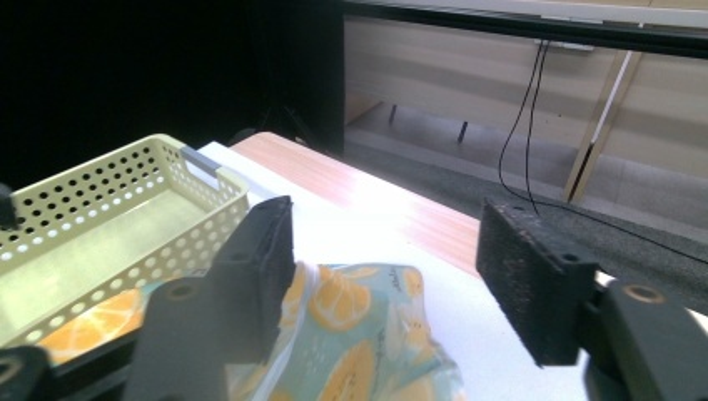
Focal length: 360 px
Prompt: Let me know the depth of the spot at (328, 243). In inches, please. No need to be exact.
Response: The depth is 16 inches.

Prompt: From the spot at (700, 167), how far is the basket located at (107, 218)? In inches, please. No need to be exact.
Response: approx 61 inches

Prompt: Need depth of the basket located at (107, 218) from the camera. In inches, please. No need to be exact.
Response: Approximately 18 inches.

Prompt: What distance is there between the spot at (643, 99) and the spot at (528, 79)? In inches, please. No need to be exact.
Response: It comes to 13 inches.

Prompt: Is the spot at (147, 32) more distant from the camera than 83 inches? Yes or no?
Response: No

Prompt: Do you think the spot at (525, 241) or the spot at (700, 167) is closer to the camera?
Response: The spot at (525, 241) is in front.

